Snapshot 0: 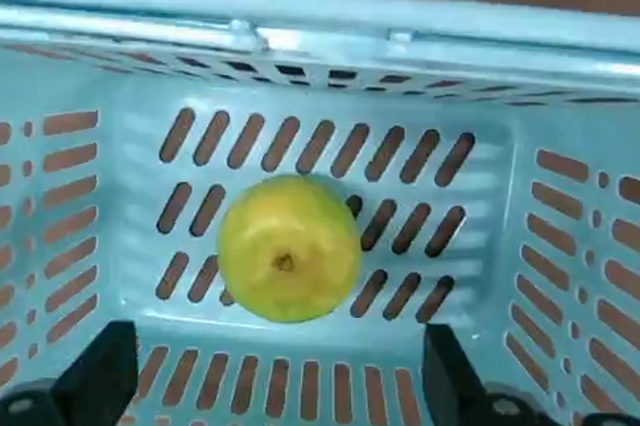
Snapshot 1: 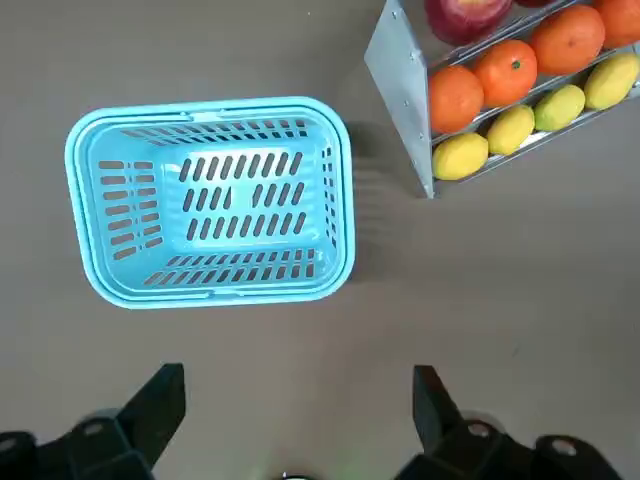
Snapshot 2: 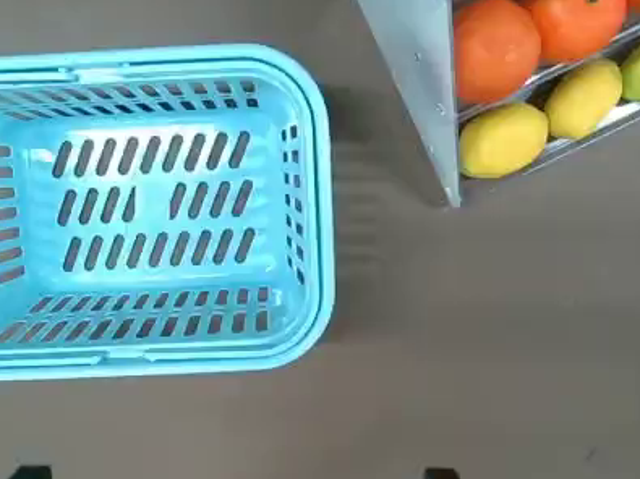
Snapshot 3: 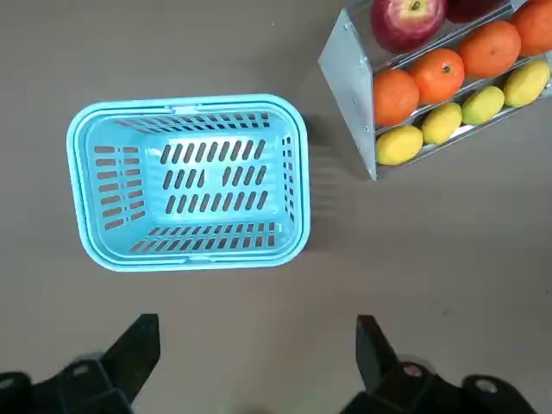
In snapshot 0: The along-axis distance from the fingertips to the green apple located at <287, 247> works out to 111 mm.
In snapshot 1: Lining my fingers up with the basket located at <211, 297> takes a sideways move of 129 mm left.
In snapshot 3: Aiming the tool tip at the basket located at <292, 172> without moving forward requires 25 mm right and 64 mm up.
